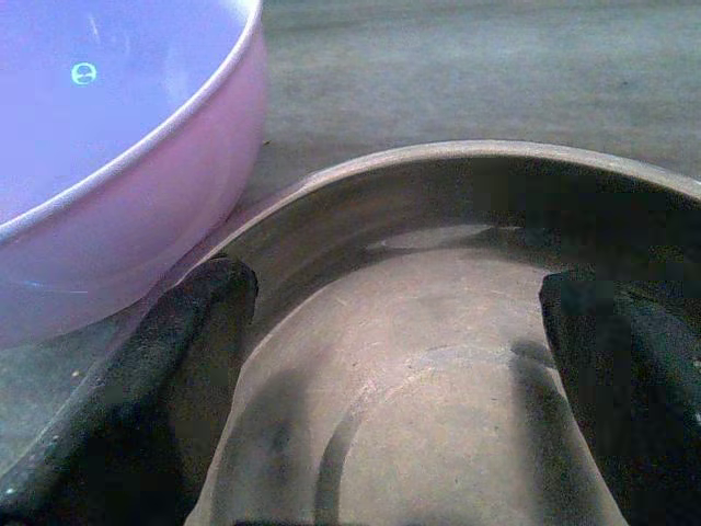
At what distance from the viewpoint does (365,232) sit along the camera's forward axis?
125 millimetres

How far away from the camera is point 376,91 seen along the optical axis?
183 mm

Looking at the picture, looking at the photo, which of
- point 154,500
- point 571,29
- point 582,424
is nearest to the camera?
point 154,500

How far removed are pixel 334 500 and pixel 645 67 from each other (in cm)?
19.2

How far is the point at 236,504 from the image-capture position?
0.097 metres

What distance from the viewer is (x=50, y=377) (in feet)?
0.400

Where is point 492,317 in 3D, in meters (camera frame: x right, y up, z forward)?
(0.038, -0.015, 0.117)

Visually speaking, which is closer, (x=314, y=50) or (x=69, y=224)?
(x=69, y=224)

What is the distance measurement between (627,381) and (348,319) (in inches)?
2.71

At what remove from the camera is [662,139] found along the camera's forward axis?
151 millimetres

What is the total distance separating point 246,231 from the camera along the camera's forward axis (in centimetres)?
10.9

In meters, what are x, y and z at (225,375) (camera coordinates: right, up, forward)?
(-0.022, -0.021, 0.079)

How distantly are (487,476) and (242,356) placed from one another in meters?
0.058

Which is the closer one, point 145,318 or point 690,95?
point 145,318

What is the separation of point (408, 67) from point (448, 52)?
2.0 centimetres

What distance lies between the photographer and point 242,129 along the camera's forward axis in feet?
0.359

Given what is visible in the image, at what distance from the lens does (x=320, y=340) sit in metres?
0.119
